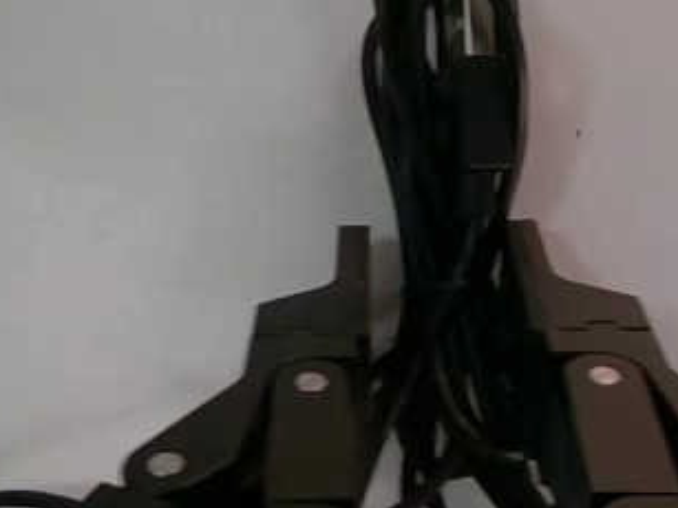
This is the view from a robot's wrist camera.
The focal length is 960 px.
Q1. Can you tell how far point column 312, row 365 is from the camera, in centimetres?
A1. 12.3 centimetres or so.

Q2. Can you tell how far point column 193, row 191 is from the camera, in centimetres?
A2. 20.4 centimetres or so.

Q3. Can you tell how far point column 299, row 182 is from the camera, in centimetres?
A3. 20.0 centimetres or so.

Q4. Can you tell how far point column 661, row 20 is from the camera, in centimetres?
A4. 18.7 centimetres or so.

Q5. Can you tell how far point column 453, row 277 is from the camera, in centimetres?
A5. 16.5 centimetres or so.

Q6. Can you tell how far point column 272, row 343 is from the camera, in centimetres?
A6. 13.4 centimetres or so.

